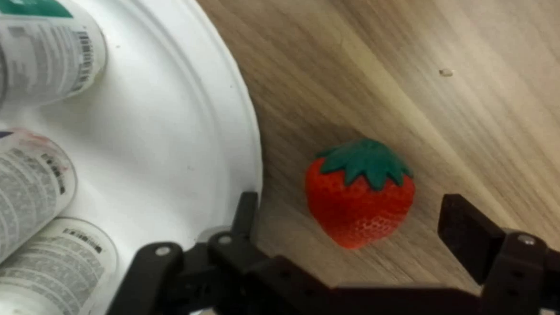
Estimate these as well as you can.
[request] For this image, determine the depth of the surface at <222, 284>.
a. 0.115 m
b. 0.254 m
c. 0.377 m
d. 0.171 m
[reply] a
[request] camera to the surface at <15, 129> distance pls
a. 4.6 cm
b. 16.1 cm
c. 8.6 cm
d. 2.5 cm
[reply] b
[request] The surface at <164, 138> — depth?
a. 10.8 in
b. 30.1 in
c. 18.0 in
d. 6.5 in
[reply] d
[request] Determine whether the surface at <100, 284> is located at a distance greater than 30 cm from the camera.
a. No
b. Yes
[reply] a
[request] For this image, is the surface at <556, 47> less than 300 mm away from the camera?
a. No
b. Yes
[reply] b
